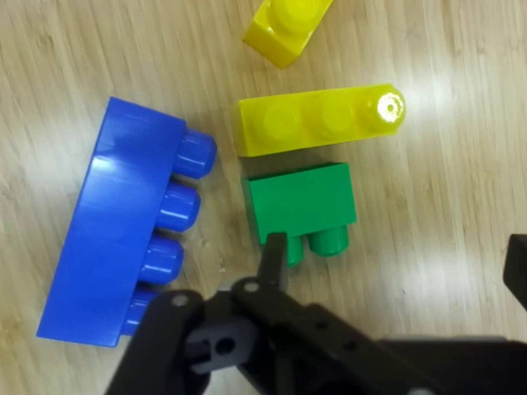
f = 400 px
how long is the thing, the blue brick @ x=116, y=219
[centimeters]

13 cm

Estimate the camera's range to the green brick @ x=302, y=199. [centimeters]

23 cm

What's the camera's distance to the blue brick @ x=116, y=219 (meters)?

0.21 m

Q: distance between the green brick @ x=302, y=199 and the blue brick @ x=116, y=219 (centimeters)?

10 cm

